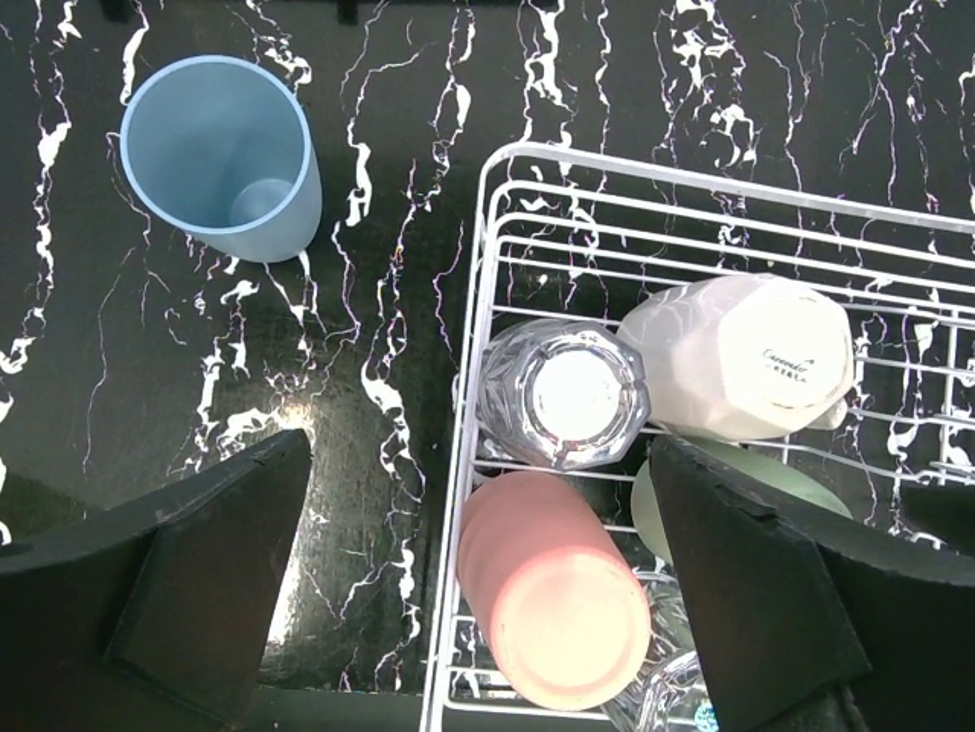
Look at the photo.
The estimated width of the pink cup @ x=556, y=601 is 59 millimetres.
Of the two, the pink cup @ x=556, y=601 and the blue cup @ x=218, y=153, the one nearest the camera is the pink cup.
Taking depth into account, the blue cup @ x=218, y=153 and the pink cup @ x=556, y=601 are 277 millimetres apart.
